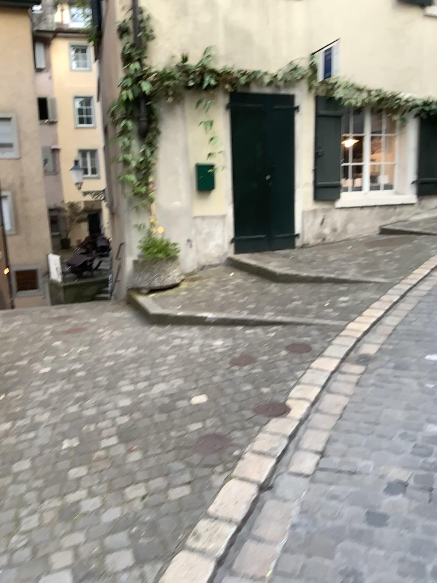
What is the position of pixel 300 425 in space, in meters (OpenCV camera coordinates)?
(0.44, 0.74, 2.66)

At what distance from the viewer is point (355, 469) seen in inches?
88.5

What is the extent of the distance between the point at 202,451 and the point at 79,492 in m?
0.60

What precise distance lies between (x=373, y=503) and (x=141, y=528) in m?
0.95

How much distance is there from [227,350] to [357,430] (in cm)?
147

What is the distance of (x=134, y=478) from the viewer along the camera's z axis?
227cm

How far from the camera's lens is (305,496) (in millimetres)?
2104

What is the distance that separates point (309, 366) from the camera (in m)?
3.36

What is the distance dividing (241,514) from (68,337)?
330 centimetres

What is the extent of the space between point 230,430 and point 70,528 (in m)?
0.93

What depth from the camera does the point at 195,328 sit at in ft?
15.3

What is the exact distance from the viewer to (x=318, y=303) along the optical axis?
15.6 ft

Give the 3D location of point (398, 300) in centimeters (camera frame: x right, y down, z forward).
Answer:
(168, 10, 460)

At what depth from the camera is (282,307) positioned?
481 cm

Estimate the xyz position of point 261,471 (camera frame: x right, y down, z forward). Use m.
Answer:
(0.19, 0.83, 2.24)

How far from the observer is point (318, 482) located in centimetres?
218

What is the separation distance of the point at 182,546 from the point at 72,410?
1.46 meters

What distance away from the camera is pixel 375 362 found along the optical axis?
3393 mm
